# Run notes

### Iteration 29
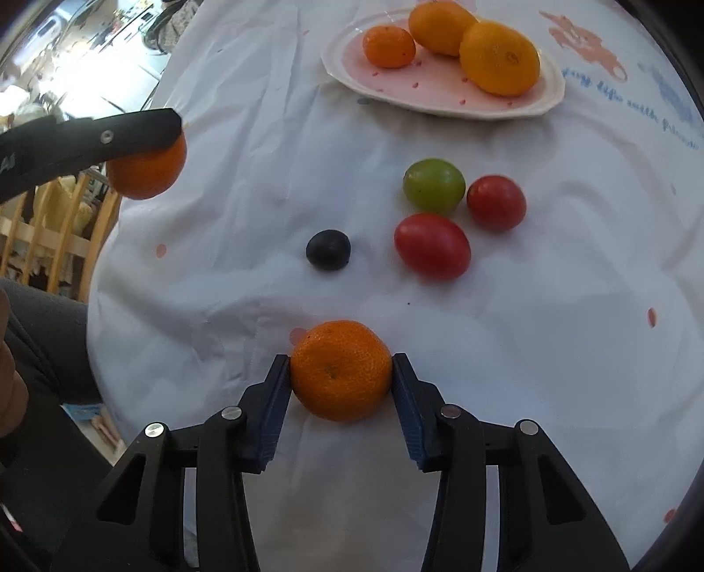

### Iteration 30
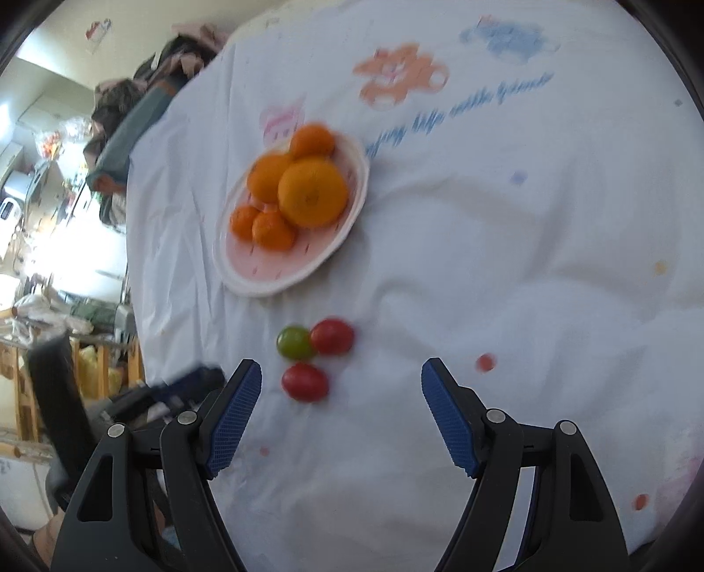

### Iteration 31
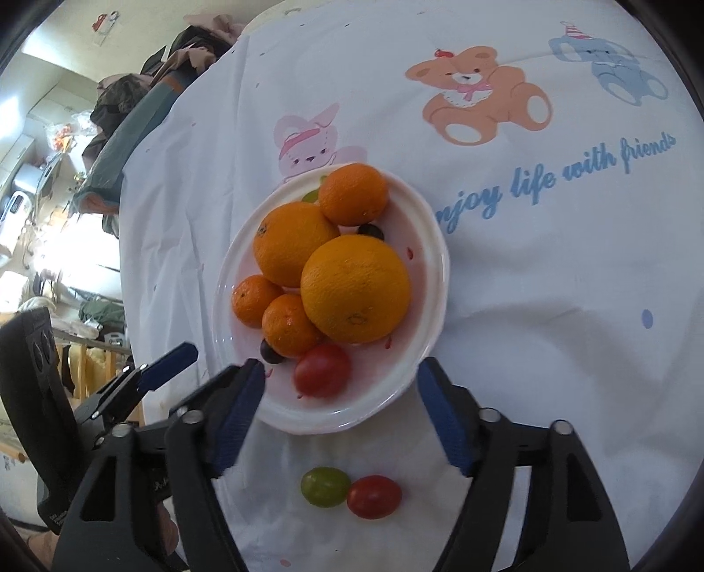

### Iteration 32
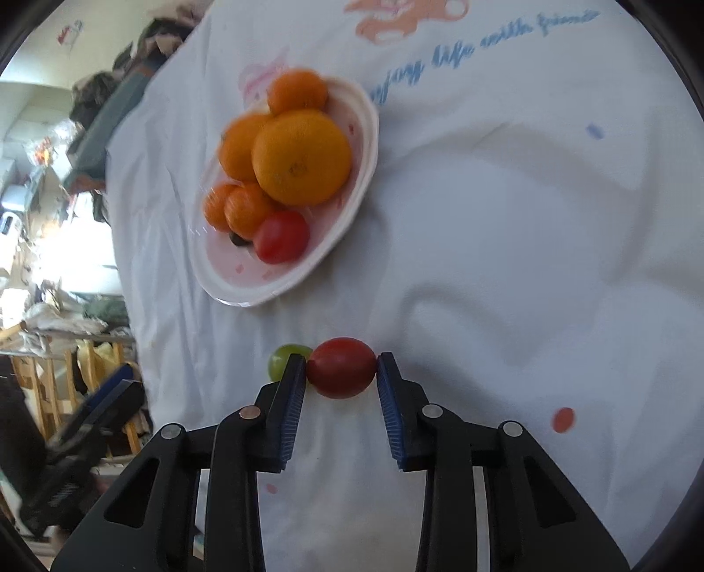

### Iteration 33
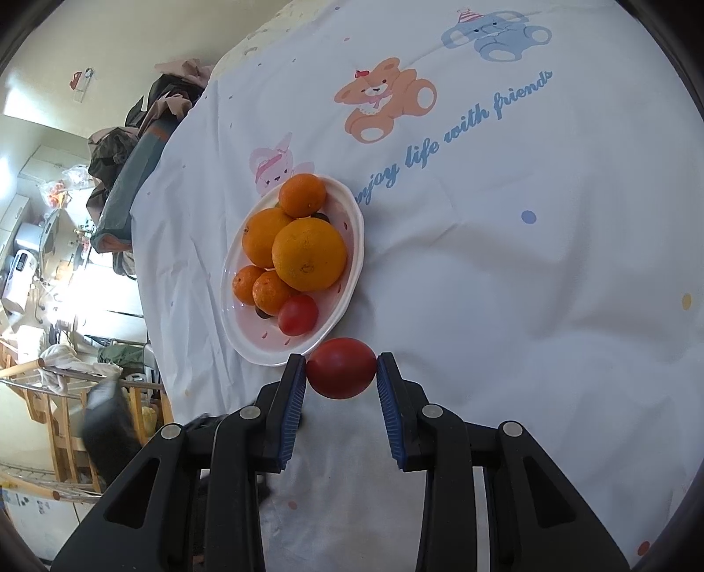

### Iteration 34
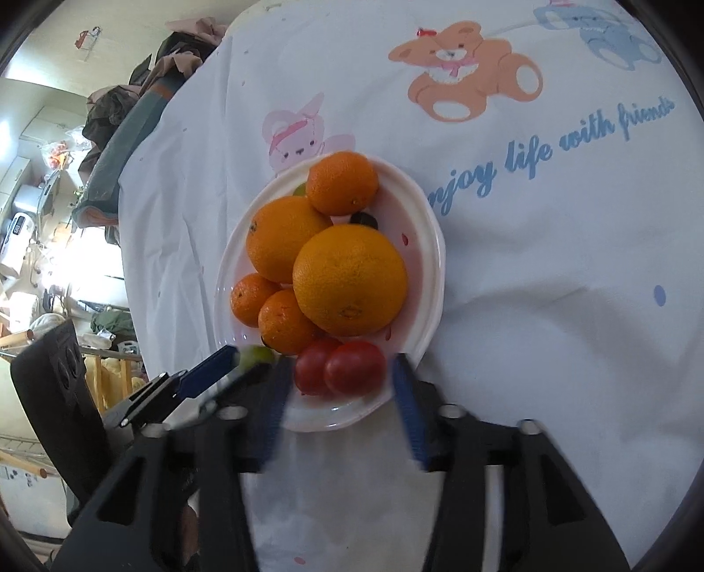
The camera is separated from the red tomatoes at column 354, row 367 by 0.133 m.
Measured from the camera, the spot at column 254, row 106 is 0.285 m away.
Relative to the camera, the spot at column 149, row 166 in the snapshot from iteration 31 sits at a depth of 0.356 m.
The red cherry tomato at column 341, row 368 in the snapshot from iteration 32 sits 0.110 m from the camera.
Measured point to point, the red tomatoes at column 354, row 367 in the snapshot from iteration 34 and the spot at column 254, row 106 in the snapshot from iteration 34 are 0.345 m apart.
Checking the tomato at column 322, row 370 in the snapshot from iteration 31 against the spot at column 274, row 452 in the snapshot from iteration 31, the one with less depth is the tomato at column 322, row 370 in the snapshot from iteration 31.
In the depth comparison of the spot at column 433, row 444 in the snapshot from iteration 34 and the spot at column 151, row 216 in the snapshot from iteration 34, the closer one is the spot at column 433, row 444 in the snapshot from iteration 34.
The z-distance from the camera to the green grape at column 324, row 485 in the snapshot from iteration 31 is 0.141 m.
